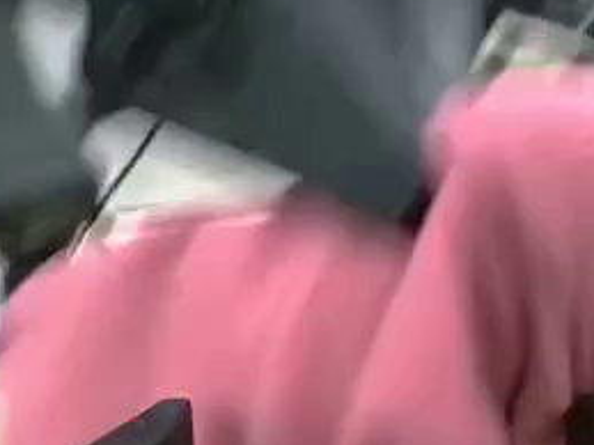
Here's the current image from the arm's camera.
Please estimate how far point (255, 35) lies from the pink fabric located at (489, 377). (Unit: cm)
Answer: They're about 5.7 cm apart.
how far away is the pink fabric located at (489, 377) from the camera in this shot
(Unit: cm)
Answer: Looks like 9.4 cm.
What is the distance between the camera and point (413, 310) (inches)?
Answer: Depth: 3.6 in.
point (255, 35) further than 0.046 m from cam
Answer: Yes
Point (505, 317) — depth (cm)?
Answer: Close to 9.3 cm.
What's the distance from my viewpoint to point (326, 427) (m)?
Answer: About 0.096 m.
